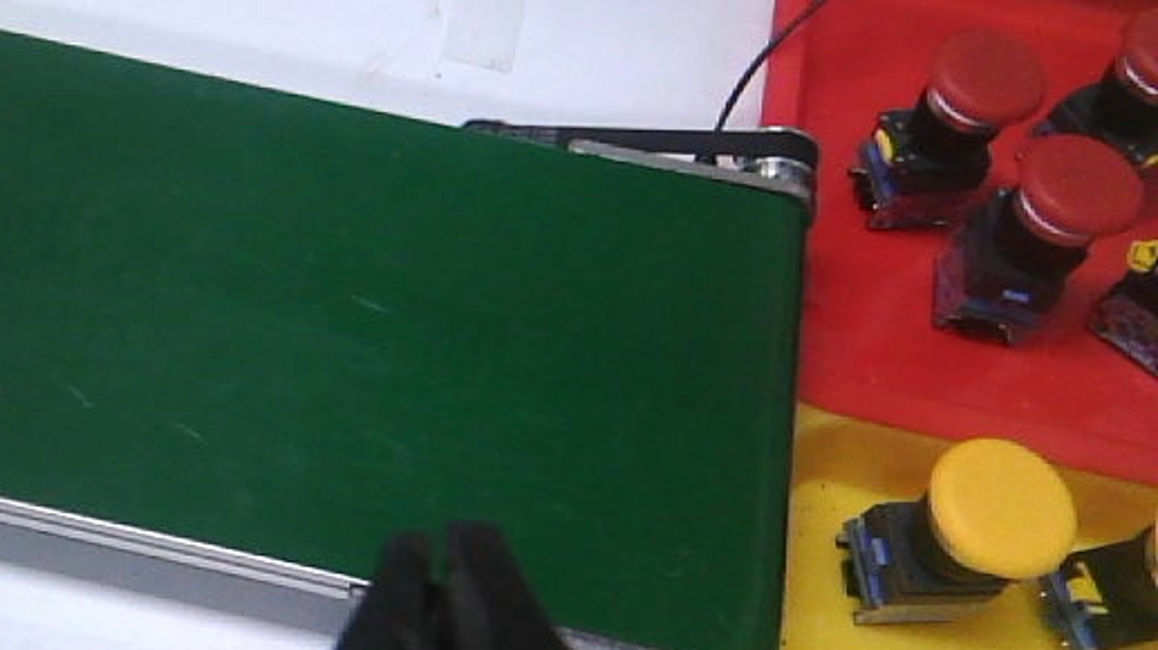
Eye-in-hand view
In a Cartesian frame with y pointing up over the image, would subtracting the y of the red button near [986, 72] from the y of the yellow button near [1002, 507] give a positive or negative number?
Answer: Negative.
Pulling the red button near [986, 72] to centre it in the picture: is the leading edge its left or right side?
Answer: Left.
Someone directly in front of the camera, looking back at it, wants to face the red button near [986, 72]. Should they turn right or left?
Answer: Left.
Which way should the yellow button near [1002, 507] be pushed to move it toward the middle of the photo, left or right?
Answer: Left.
